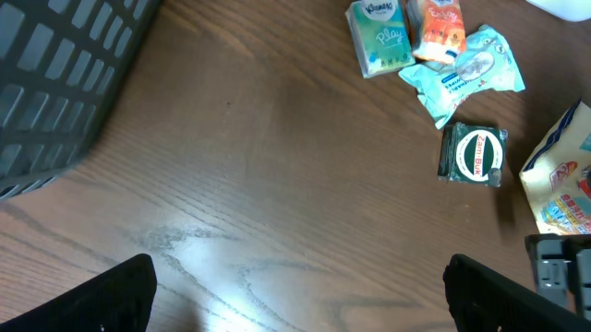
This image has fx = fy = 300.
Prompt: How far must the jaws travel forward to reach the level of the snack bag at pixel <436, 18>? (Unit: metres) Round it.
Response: 0.25 metres.

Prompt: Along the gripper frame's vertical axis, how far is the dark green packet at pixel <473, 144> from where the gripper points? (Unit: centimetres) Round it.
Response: 5 centimetres down.

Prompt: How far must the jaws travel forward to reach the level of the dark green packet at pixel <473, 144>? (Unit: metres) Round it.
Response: 0.23 metres.

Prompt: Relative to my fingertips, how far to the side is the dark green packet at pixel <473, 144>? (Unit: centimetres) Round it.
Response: 19 centimetres to the right.

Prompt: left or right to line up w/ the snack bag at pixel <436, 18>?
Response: Right.

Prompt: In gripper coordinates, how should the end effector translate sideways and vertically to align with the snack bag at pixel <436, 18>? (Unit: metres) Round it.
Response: 0.13 metres to the right / 0.07 metres up.

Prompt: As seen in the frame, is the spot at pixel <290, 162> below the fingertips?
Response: No.

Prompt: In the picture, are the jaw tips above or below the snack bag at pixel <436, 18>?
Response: Below.

